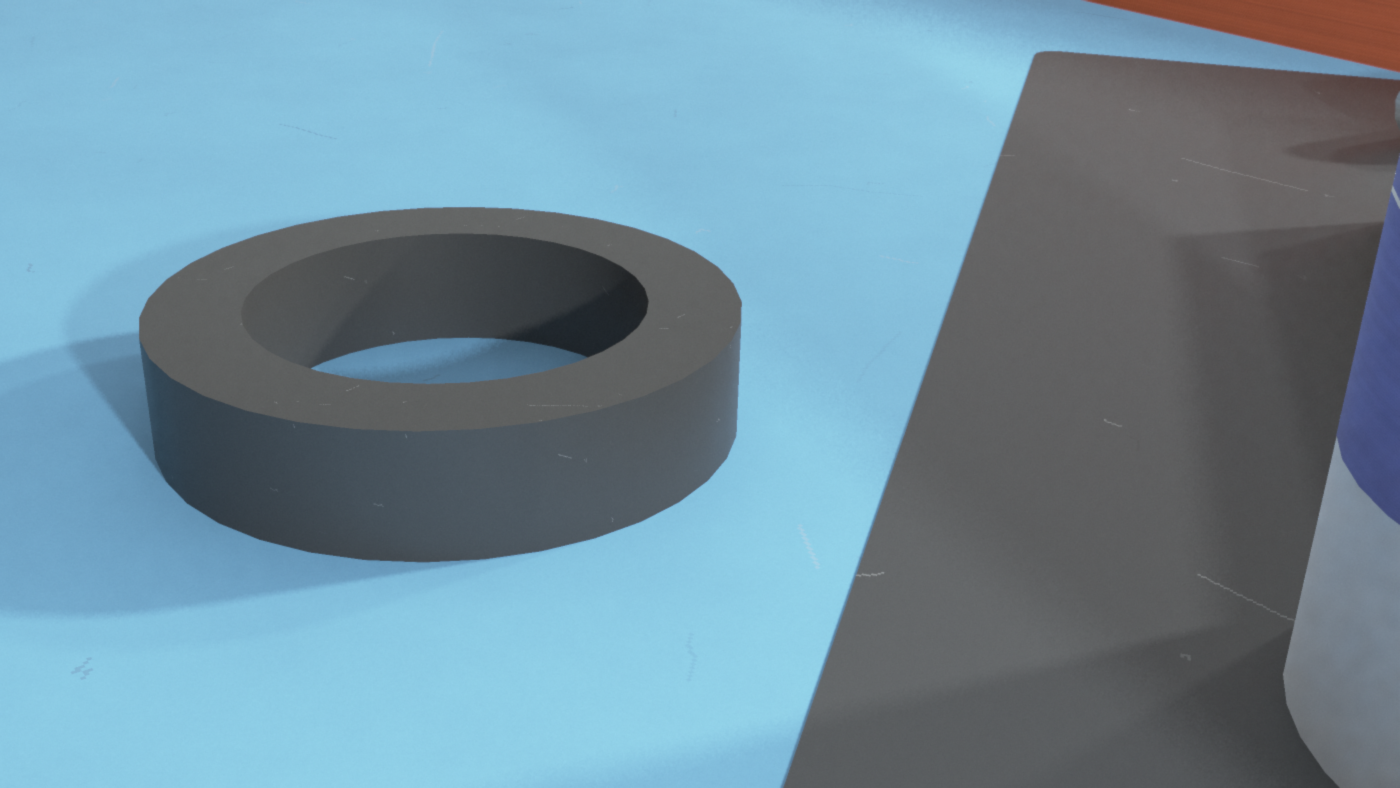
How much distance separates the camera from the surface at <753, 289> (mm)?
371
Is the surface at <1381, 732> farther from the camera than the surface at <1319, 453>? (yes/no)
No.
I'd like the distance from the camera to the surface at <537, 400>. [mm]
256
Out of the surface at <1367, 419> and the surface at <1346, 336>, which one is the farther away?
surface at <1346, 336>
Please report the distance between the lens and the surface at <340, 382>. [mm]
260
